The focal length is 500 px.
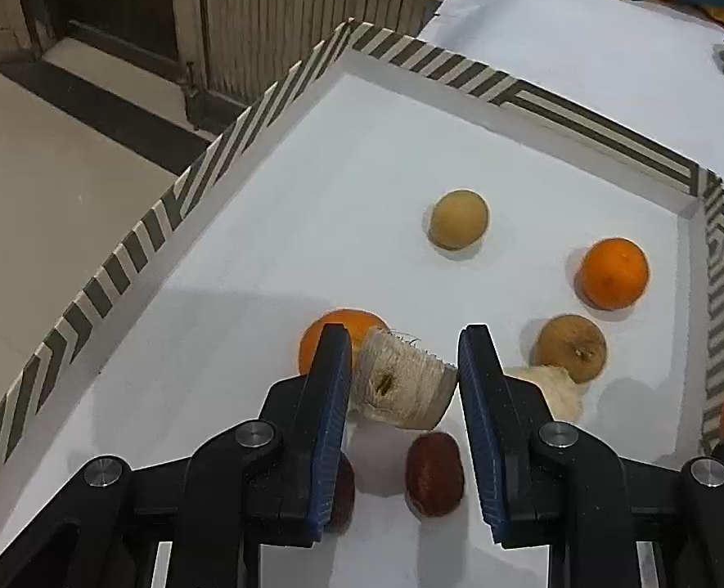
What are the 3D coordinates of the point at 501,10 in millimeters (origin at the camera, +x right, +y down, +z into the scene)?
(109, -224, 345)

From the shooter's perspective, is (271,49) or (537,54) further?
(271,49)

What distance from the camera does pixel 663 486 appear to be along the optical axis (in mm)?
70

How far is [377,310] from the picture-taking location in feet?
0.651

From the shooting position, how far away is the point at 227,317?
0.619 ft

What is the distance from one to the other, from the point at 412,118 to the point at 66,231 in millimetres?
1148

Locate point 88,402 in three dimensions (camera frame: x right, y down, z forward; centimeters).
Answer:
(-10.0, 4.3, 16.4)

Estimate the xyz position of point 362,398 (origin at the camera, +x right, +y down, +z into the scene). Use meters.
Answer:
(0.000, 0.026, 0.124)

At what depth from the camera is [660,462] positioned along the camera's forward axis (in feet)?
0.569

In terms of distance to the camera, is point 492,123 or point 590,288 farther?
point 492,123

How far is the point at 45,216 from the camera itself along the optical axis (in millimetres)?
1116

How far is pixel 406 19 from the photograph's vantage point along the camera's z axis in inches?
31.47

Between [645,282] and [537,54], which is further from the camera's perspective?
[537,54]

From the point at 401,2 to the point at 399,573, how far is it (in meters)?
0.868

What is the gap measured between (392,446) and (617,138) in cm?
18.9

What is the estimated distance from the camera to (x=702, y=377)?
178 millimetres

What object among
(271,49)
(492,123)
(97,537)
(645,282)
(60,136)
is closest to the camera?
(97,537)

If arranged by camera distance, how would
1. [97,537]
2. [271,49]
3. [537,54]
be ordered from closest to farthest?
[97,537] < [537,54] < [271,49]

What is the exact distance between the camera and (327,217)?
0.716 ft

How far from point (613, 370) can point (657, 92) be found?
0.805ft

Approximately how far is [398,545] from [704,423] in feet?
0.413

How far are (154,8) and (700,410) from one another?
4.977 ft

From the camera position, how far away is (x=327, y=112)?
252 millimetres
